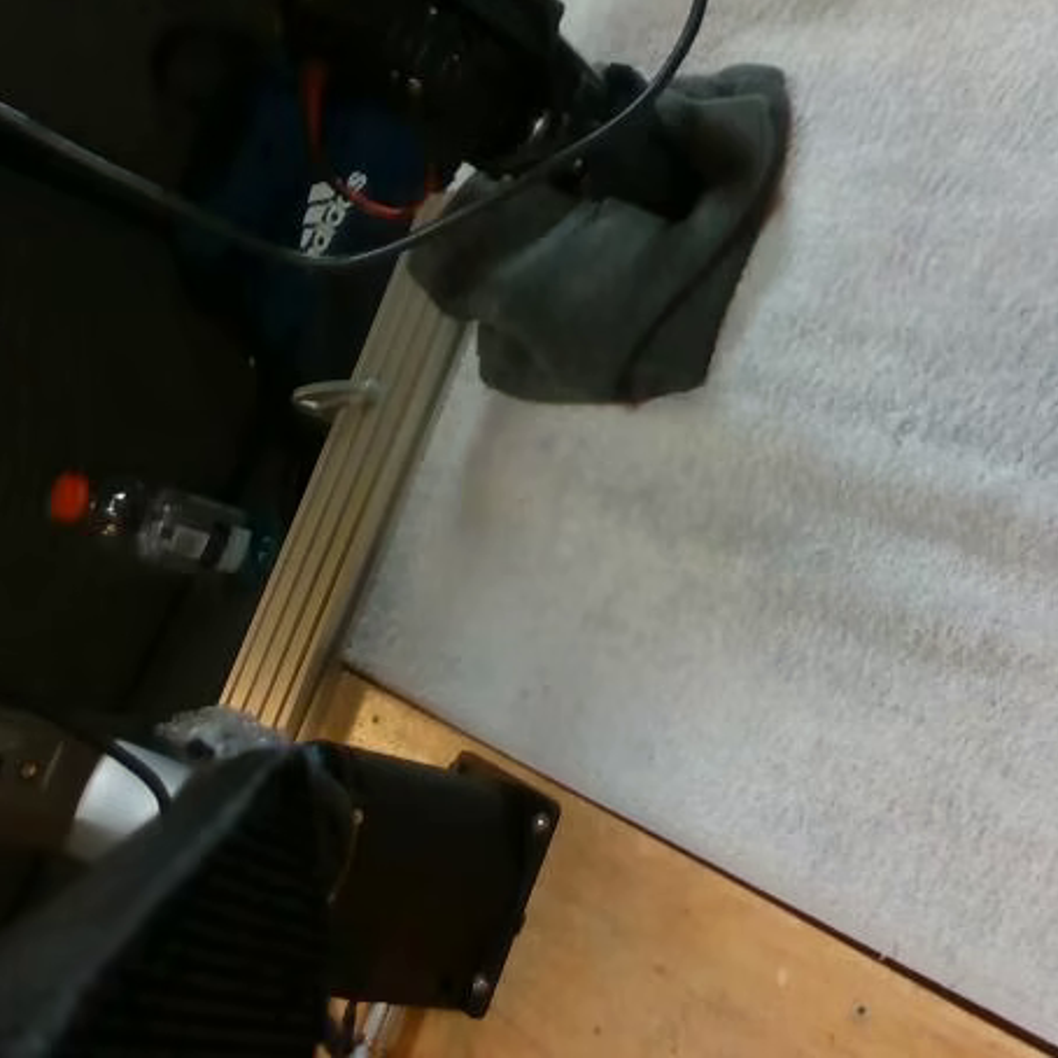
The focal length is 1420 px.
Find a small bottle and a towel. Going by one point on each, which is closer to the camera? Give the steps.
Small bottle: pixel (178, 532), depth ≈ 195.3 cm
Towel: pixel (1017, 497), depth ≈ 48.9 cm
Compare the depths: 48.9 < 195.3
Answer: towel
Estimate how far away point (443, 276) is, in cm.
77.9
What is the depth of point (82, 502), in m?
1.864
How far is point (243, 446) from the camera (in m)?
1.993
